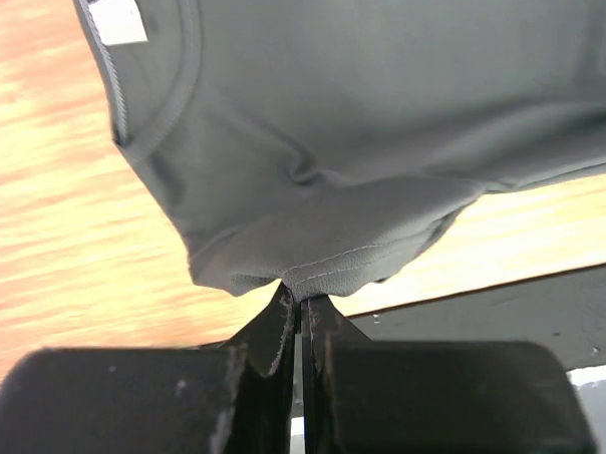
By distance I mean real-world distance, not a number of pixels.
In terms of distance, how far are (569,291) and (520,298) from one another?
0.040 m

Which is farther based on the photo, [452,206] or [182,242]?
[182,242]

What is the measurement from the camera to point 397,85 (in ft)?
0.817

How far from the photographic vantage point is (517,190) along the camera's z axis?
27.5 cm

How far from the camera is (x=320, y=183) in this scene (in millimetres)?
278

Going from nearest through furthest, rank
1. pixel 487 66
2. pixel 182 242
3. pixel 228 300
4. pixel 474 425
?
pixel 474 425
pixel 487 66
pixel 182 242
pixel 228 300

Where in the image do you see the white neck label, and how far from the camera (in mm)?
(117, 15), 227 mm

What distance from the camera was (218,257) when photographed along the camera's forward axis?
282 mm

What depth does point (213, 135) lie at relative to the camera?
0.851ft

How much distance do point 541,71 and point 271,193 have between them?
0.622 ft

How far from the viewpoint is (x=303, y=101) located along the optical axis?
254mm

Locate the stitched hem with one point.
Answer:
[325,265]

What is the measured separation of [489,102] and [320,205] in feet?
0.423

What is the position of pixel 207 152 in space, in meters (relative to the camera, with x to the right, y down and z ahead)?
(-0.064, -0.049, 0.264)

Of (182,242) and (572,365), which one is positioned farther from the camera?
(572,365)

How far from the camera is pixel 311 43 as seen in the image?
237 mm

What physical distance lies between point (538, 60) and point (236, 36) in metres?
0.185

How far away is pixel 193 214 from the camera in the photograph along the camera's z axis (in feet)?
0.928

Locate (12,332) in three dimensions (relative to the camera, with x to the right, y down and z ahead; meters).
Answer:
(-0.245, 0.089, 0.332)
